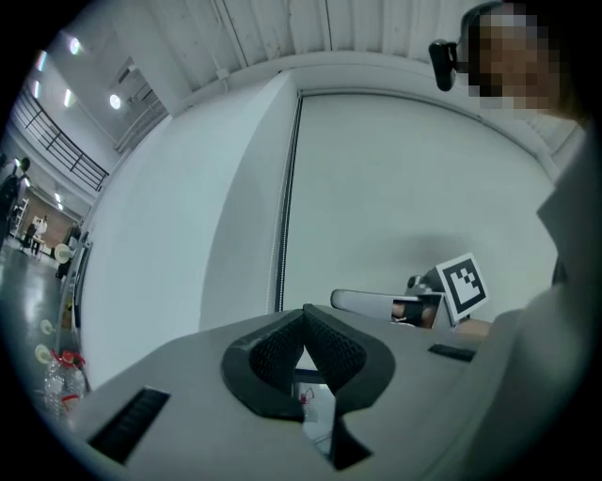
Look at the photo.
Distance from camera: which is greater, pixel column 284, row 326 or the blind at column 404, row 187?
the blind at column 404, row 187
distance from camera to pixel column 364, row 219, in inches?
13.7 inches
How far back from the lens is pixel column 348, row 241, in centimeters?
33.4 centimeters
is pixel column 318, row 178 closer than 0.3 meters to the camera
no
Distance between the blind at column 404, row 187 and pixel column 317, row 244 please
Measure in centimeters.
32.2 centimeters
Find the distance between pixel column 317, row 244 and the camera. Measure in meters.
0.347 meters
